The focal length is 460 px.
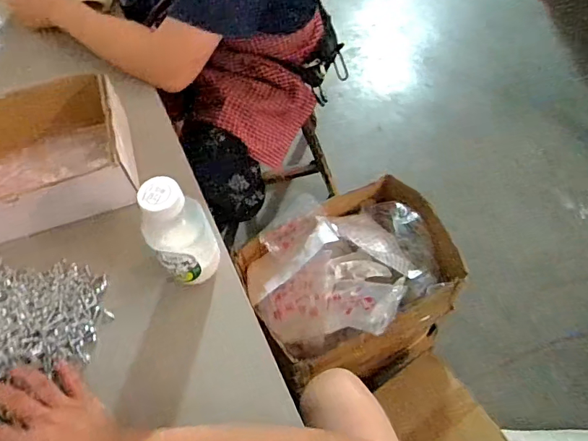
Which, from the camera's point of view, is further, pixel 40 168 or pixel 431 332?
pixel 431 332

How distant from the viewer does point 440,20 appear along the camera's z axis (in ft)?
6.303

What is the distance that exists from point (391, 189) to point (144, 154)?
0.575 meters

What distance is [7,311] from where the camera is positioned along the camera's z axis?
0.508 meters

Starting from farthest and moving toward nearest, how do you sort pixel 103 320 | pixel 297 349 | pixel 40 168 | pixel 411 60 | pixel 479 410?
pixel 411 60, pixel 479 410, pixel 297 349, pixel 40 168, pixel 103 320

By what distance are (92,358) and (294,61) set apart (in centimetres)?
70.2

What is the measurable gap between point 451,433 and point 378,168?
3.206 feet

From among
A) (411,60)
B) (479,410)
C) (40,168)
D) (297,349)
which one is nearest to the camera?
(40,168)

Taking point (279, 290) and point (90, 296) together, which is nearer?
point (90, 296)

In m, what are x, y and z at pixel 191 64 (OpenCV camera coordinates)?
(-0.158, -0.239, 0.702)

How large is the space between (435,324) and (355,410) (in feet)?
1.886

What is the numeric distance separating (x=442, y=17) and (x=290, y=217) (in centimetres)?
137.9

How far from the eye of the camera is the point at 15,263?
1.883ft

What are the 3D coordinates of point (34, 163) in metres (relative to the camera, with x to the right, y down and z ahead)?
(-0.362, -0.080, 0.638)

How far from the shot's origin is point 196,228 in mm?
461

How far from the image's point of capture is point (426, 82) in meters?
2.042

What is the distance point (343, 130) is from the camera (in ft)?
5.916

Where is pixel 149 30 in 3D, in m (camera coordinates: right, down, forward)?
(-0.218, -0.287, 0.694)

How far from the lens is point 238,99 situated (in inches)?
36.97

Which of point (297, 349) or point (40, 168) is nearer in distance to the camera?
point (40, 168)

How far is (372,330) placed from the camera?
2.843ft

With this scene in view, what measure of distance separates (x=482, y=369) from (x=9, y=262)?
3.482 ft

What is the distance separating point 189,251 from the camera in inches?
18.23
